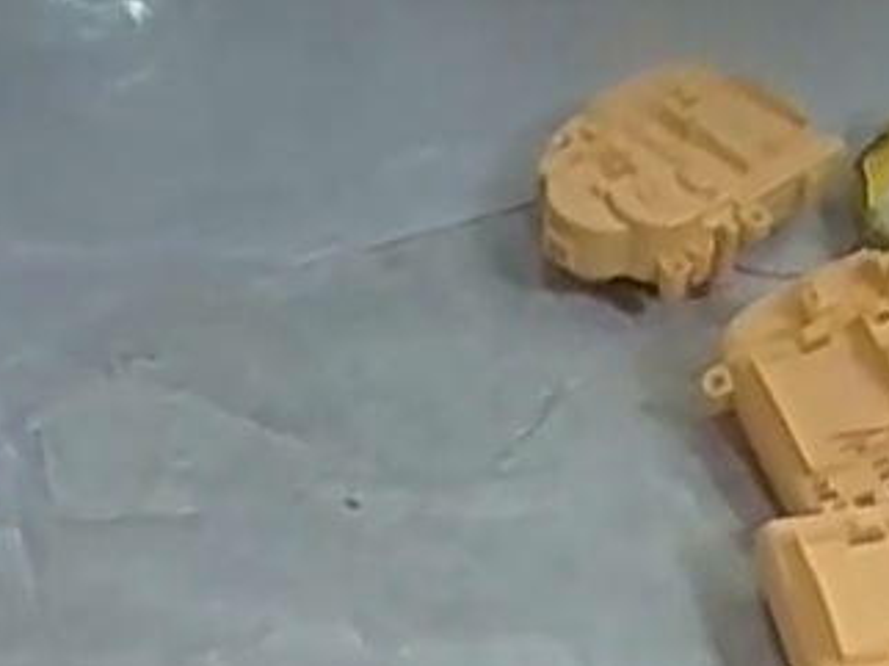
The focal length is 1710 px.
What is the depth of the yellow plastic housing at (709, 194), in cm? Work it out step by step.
Opposite edges: (541, 154), (839, 154)
True size: about 9.3 cm
Size in the image = 839 - 541 = 298 px
Depth = focal length * true size / size in the image = 1710 * 9.3 / 298 = 53.4 cm
